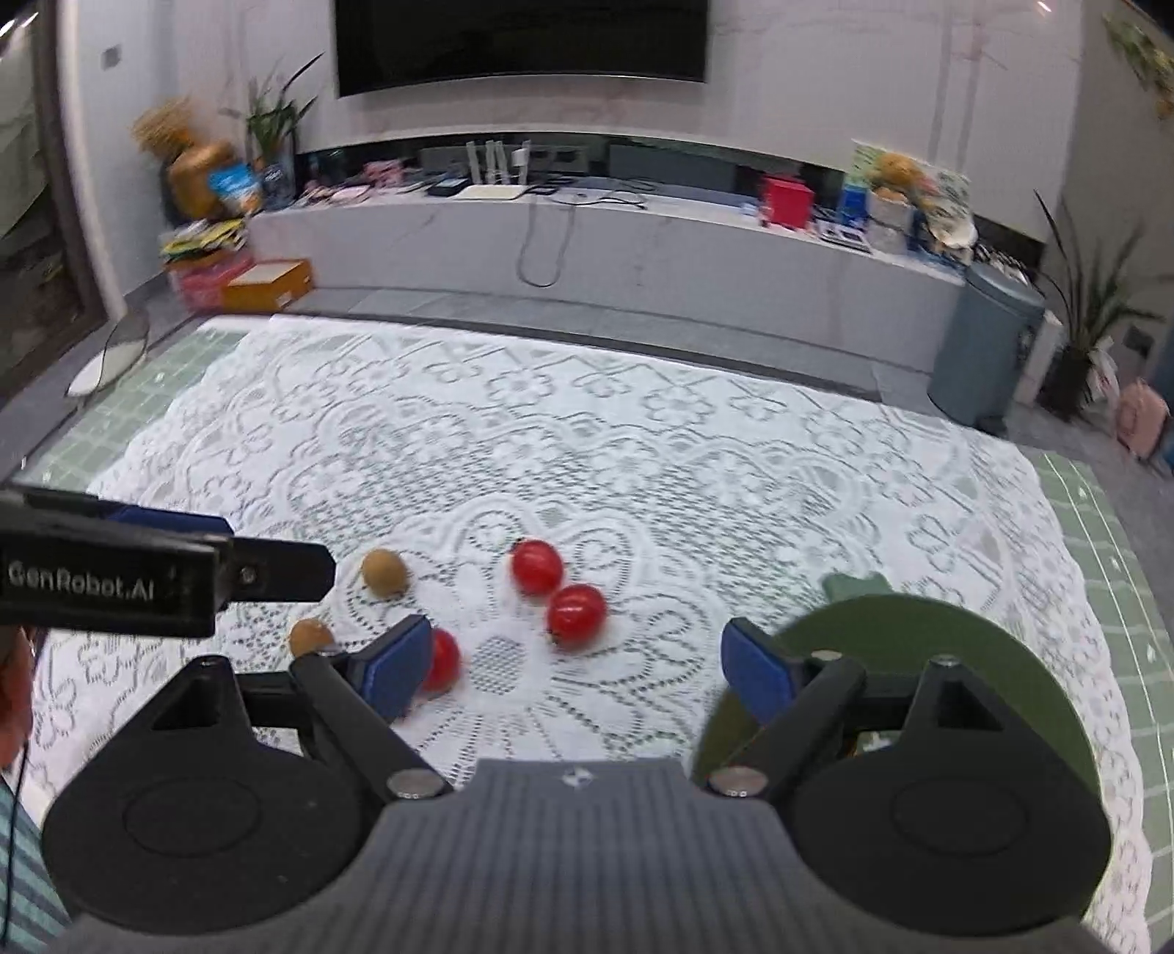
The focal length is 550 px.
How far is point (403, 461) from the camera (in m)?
0.404
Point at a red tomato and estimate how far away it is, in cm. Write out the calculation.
Pixel: (536, 564)
Edge pixels: (537, 540), (537, 595)
Span in pixels = 595 − 540 = 55 px
True span ≈ 3.1 cm
Depth = focal length × true span / span in pixels = 550 × 3.1 / 55 = 31.0 cm
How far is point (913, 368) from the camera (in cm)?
139.1
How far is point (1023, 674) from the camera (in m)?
0.185
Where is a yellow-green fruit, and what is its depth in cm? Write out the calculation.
Pixel: (385, 571)
Edge pixels: (373, 550), (396, 595)
Span in pixels = √((396 − 373)² + (595 − 550)²) = 51 px
True span ≈ 2.9 cm
Depth = focal length × true span / span in pixels = 550 × 2.9 / 51 = 31.3 cm
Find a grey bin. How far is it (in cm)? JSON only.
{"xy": [988, 343], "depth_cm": 105.6}
